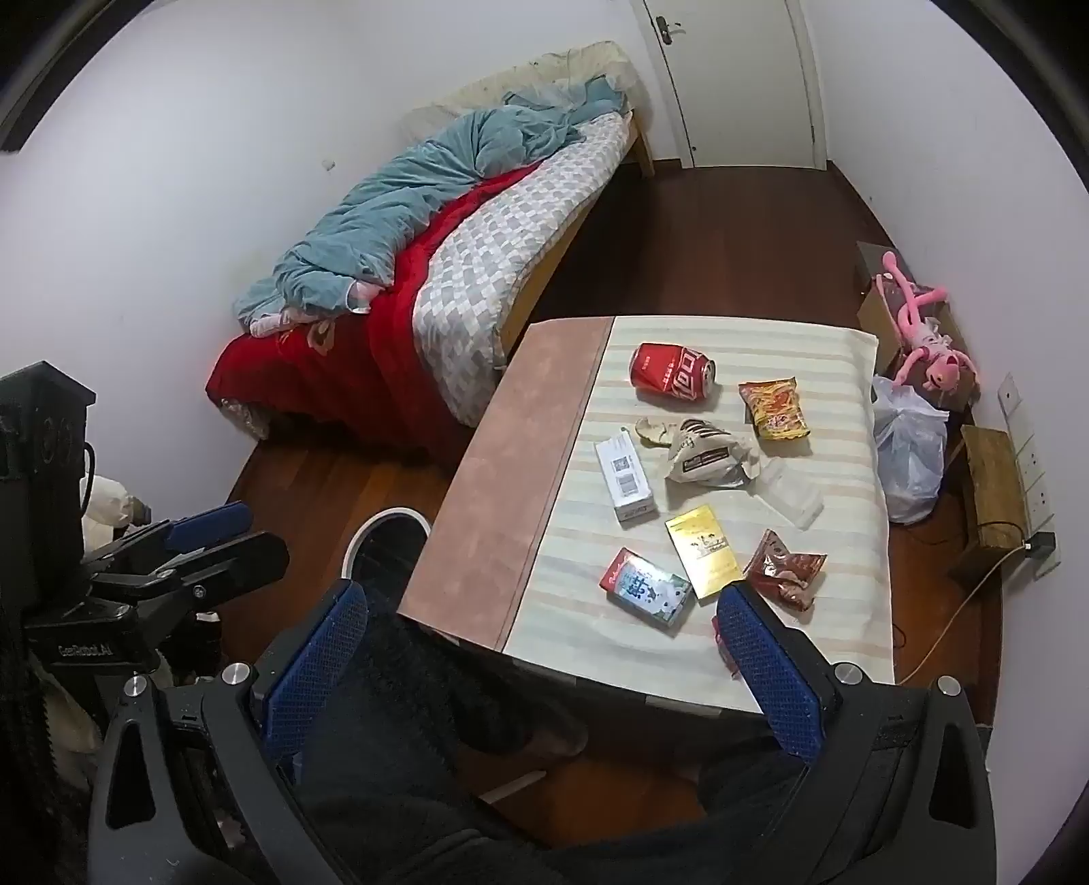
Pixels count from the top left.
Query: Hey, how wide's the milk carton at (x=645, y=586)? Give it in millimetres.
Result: 52
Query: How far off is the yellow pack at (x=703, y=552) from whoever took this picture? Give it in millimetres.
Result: 409
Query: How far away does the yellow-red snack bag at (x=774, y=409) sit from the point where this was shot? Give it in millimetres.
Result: 461
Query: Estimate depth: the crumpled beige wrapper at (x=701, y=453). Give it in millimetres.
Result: 440
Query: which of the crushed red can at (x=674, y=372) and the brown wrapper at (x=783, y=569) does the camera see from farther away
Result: crushed red can
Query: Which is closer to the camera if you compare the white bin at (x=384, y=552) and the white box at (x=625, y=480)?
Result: white box
